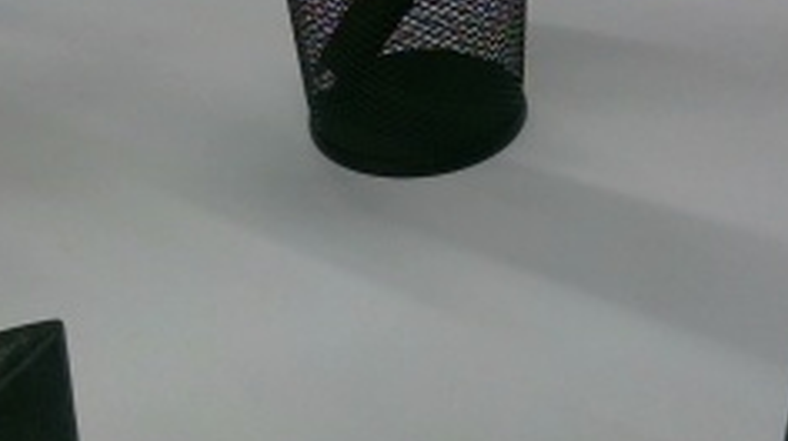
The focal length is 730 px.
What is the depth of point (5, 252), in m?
0.254
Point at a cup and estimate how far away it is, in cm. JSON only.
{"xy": [409, 28], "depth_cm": 21.6}
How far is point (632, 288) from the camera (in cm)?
20.5
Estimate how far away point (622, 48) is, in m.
0.299
